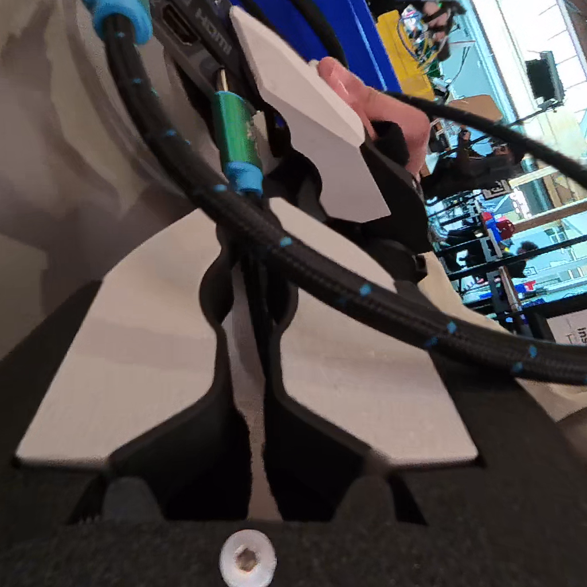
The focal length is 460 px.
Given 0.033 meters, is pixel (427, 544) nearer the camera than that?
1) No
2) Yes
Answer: 1
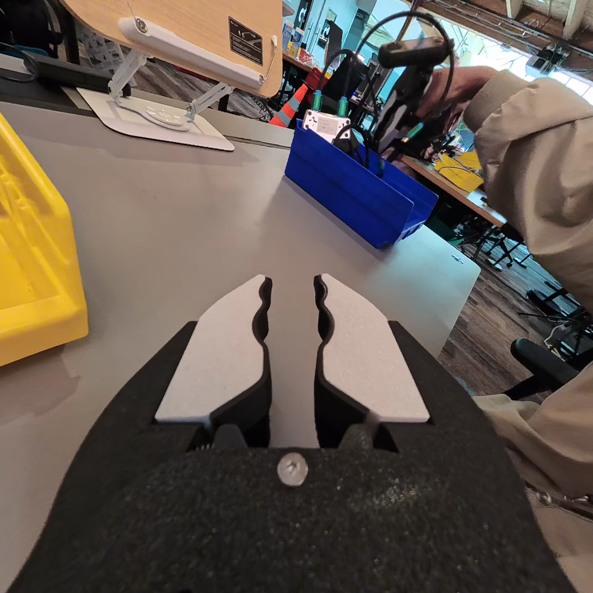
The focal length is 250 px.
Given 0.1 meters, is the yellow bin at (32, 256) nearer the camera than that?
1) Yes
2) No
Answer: 2
